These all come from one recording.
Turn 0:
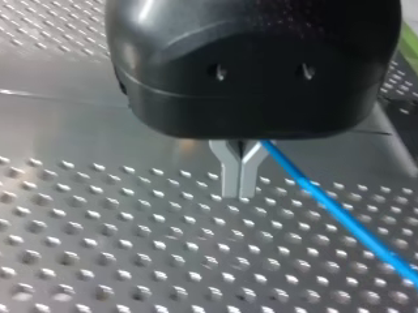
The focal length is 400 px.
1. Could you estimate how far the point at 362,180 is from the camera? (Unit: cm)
31.7
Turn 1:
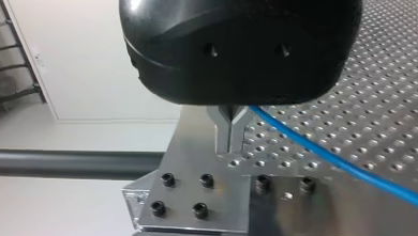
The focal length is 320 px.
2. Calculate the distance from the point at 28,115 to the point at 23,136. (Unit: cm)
21.6
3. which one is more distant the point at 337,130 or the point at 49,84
point at 49,84
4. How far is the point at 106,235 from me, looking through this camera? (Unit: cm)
106.6
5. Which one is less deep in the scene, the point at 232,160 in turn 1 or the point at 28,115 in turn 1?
point at 232,160 in turn 1
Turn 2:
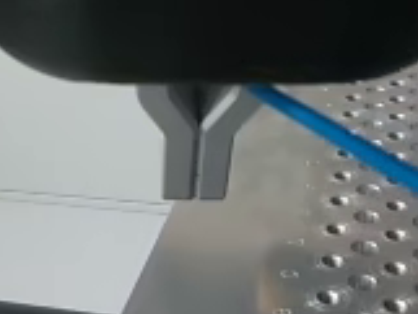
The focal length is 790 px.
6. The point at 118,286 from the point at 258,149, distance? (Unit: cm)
105.8
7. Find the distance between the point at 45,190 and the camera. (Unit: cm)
160.5
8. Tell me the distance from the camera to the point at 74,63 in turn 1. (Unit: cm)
151.5
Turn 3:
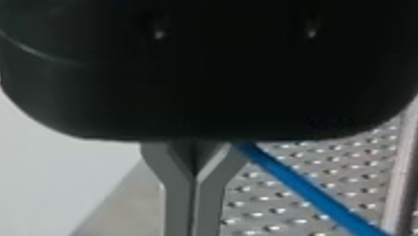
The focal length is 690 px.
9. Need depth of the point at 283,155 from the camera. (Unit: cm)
40.2
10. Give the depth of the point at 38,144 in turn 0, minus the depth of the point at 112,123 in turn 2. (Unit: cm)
-122.0
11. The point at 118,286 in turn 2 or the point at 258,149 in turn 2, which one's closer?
point at 258,149 in turn 2
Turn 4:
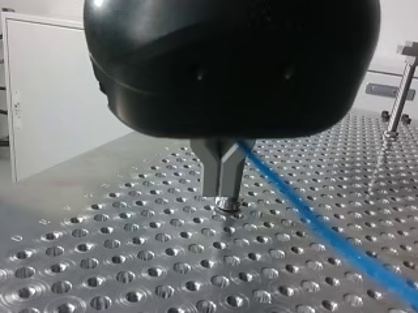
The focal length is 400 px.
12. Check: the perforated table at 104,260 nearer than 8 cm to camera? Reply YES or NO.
NO
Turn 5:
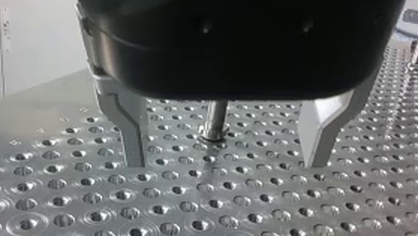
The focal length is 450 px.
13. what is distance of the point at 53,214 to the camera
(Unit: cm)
19.1
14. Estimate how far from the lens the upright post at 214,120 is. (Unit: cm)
27.7
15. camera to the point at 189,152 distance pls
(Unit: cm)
26.2
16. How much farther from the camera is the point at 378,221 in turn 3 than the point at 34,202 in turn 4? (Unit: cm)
8.9
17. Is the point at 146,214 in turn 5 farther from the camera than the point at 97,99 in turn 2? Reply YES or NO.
NO
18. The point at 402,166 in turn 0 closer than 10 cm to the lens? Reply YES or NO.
NO
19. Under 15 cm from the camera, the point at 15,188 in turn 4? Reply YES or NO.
NO
